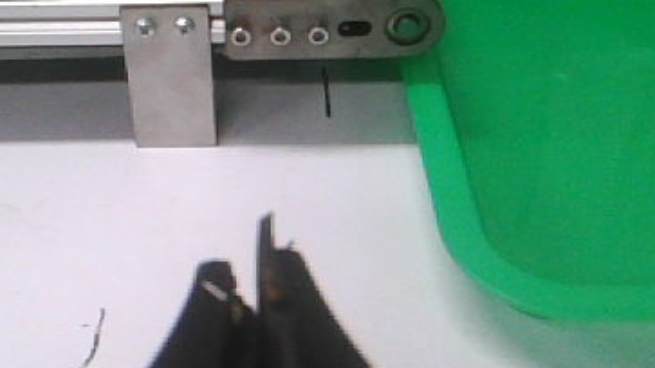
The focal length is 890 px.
**Sideways distance, fingertips to the green plastic tray seen at 621,85?
1. right by 16.3 centimetres
2. left by 16.3 centimetres**
1.

**The green plastic tray seen at 621,85 — how far ahead of the fingertips along the approach axis?
1. 38.5 centimetres
2. 26.9 centimetres**
2.

